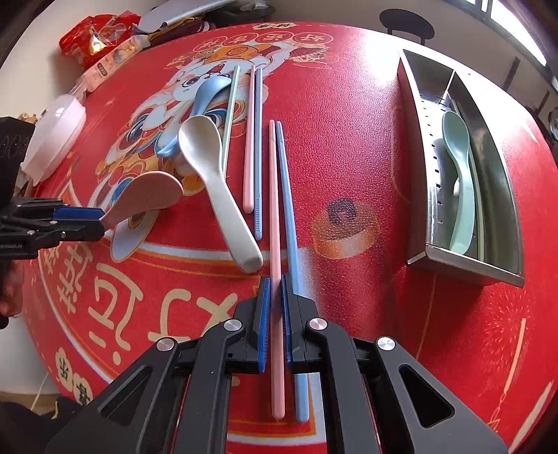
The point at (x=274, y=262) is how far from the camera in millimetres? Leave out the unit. 130
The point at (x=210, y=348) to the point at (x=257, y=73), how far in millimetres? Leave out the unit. 275
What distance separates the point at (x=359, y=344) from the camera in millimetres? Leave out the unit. 71
